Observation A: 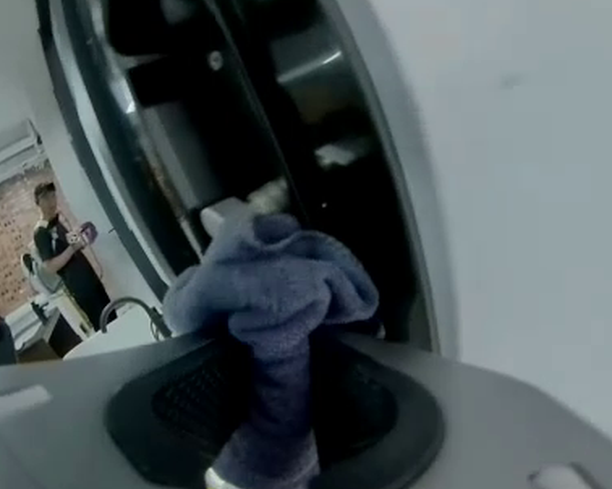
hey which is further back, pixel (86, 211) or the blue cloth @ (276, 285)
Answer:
Pixel (86, 211).
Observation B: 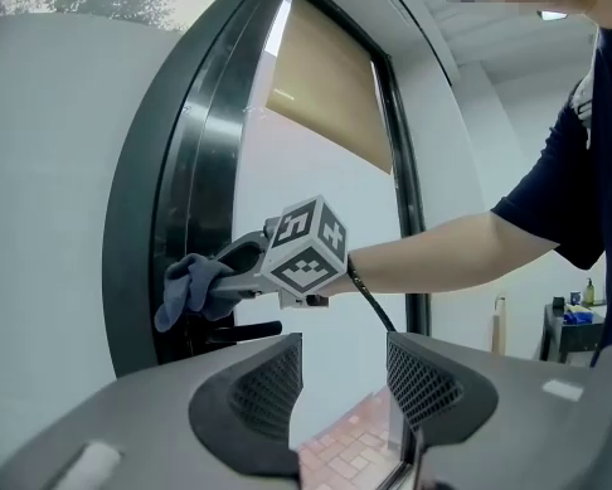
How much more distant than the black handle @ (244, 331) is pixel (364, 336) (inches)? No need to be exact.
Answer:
10 in.
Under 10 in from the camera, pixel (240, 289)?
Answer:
Yes.
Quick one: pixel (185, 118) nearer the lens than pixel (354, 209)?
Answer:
Yes.
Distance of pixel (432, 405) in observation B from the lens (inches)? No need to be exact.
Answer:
2 in.
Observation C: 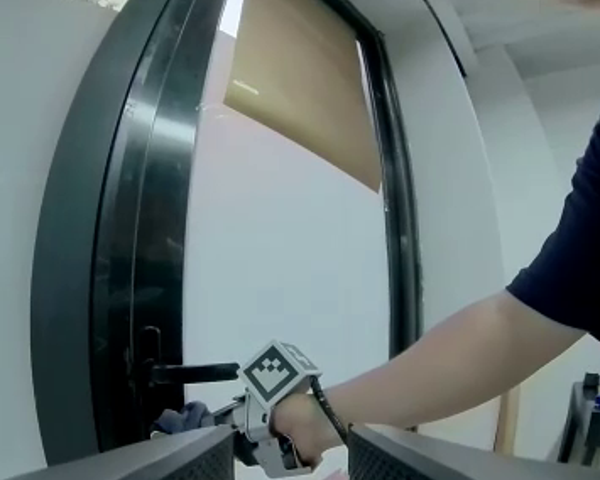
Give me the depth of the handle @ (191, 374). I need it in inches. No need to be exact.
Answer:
11 in.
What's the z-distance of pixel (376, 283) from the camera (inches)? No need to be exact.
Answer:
30 in.
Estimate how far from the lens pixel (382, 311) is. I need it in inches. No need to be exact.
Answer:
30 in.
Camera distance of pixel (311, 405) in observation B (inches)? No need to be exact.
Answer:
15 in.
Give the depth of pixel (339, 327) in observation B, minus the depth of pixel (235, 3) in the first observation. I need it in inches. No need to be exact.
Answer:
16 in.
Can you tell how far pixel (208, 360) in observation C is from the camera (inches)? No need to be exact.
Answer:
14 in.
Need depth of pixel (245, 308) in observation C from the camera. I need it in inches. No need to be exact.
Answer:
17 in.
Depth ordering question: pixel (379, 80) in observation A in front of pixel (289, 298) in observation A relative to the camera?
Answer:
Yes.
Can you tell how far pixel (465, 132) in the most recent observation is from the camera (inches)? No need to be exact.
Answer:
35 in.
